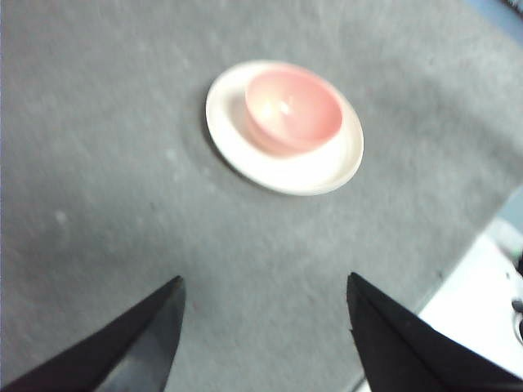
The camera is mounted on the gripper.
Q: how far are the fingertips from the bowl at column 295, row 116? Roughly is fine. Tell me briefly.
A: The gap is 0.39 m.
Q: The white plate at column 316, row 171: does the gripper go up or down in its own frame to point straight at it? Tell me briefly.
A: Shift down.
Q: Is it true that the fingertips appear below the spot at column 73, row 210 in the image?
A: Yes.
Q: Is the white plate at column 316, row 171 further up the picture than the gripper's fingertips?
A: Yes.
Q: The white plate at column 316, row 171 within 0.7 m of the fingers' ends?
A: yes
